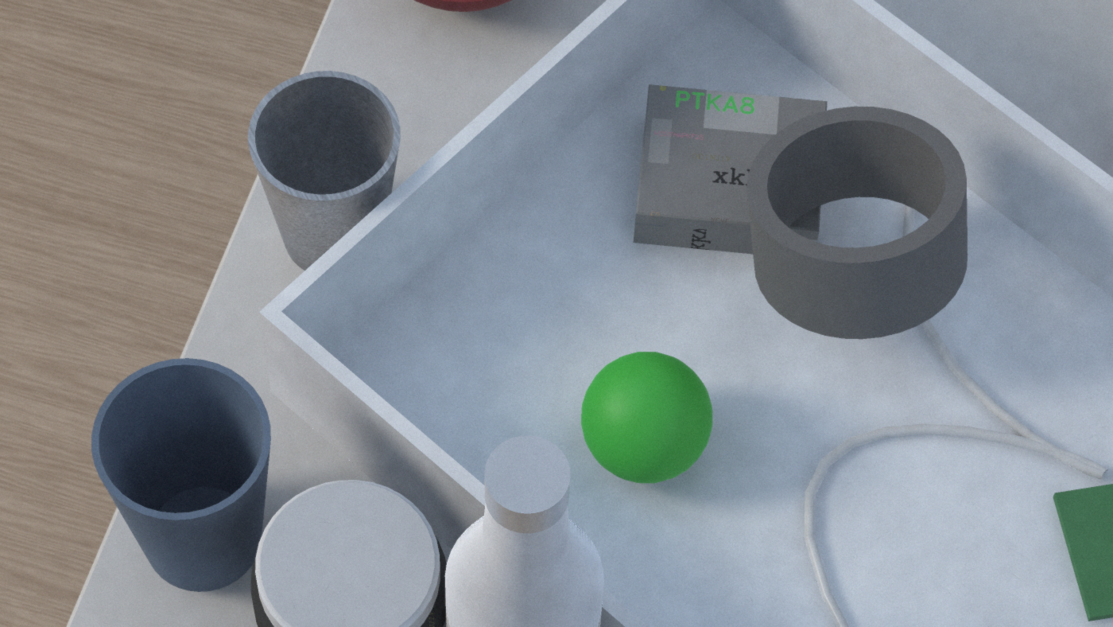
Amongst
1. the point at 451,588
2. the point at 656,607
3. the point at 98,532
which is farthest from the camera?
the point at 98,532

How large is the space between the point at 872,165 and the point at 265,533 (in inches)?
13.03

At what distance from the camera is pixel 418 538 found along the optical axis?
1.108 m

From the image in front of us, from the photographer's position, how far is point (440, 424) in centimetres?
125.2

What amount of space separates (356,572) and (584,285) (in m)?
0.236

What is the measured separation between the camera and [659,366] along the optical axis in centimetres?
120.8

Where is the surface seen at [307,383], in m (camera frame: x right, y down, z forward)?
(-0.106, 0.030, 1.215)

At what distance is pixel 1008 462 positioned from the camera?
124.9 cm

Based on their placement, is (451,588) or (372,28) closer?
(451,588)

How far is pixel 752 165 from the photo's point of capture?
1.229m

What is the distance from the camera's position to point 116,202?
6.702ft

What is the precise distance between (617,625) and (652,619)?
0.246 ft

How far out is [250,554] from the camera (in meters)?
1.207

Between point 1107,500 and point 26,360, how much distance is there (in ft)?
3.159

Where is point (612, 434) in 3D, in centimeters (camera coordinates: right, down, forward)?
(2.4, 5.1, 120.2)

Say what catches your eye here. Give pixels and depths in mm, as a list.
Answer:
- box (708, 165): 1286 mm
- bottle (525, 548): 1011 mm

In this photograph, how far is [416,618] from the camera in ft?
3.589

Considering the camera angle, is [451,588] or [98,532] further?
[98,532]
